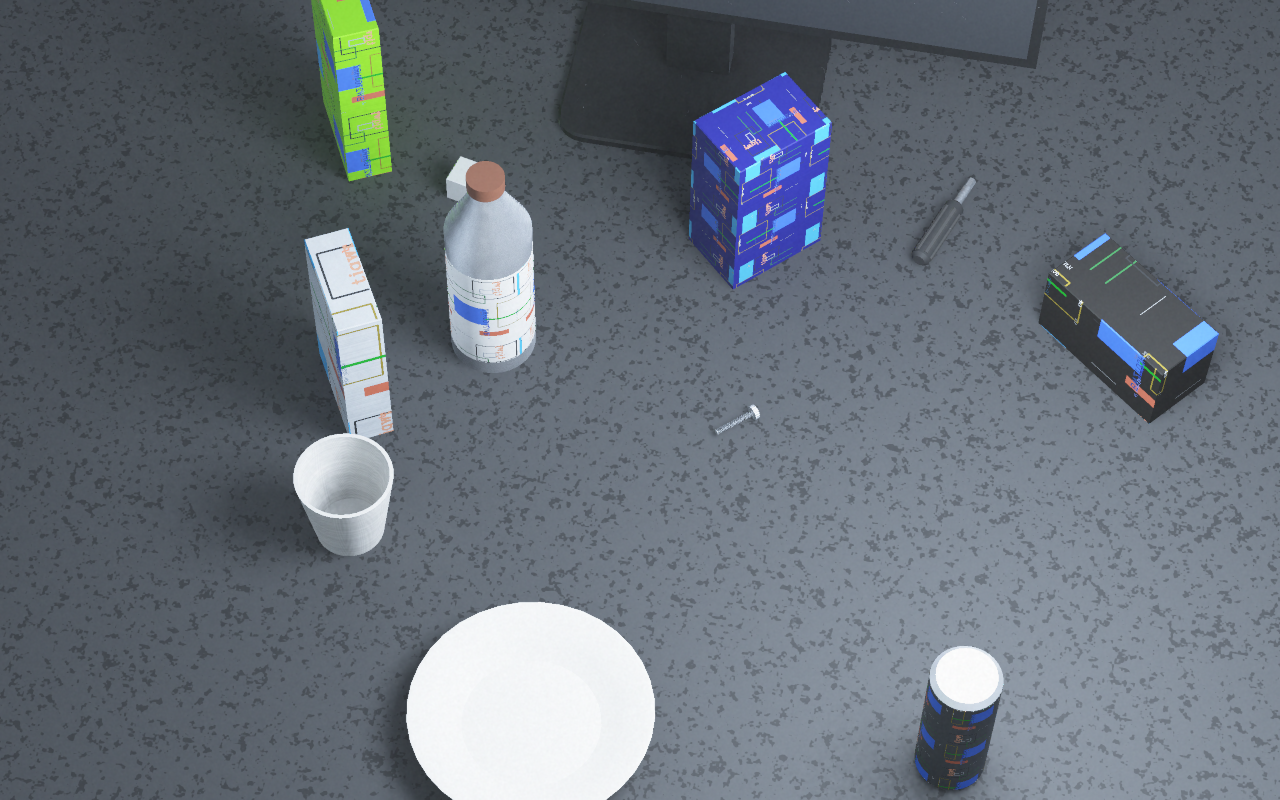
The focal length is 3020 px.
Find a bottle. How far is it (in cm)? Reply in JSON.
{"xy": [490, 274], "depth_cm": 235.1}
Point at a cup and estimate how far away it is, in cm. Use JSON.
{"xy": [345, 491], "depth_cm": 238.5}
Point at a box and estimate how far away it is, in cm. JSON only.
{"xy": [349, 333], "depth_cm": 230.2}
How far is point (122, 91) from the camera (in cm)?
262.4
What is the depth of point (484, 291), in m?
2.37
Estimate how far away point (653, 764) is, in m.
2.27
